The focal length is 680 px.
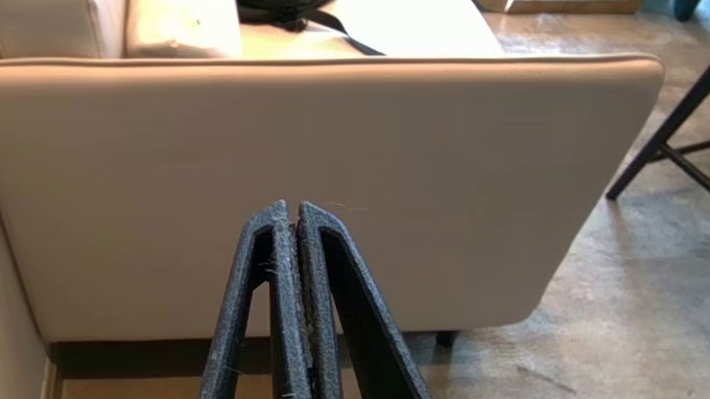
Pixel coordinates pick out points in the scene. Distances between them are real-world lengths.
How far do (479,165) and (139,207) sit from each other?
1.481ft

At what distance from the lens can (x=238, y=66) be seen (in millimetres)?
782

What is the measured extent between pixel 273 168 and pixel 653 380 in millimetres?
927

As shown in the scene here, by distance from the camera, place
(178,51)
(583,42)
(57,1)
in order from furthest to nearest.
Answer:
(583,42)
(178,51)
(57,1)

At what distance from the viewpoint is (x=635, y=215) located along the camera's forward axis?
1733mm

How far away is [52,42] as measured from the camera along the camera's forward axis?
735 millimetres

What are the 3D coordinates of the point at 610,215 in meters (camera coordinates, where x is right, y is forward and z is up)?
(0.583, 1.723, -0.045)

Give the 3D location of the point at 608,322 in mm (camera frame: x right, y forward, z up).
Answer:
(504, 1477, -255)

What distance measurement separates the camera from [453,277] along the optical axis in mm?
1109

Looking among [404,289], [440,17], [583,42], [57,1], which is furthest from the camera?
[583,42]

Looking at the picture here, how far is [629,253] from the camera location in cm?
163.5

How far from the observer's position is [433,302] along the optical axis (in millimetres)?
1147

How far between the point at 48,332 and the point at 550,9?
1.94 meters

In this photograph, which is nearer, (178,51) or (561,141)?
(178,51)

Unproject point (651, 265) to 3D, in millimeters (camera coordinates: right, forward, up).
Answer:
(635, 1618, -152)

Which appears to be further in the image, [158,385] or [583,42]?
[583,42]

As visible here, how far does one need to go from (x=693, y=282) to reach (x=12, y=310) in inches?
54.87

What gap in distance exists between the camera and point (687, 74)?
223.2 centimetres

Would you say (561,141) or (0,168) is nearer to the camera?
(0,168)

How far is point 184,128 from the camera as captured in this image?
805 millimetres

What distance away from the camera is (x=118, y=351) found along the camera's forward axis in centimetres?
122.5

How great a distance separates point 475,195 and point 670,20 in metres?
1.79

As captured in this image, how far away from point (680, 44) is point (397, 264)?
1690 mm
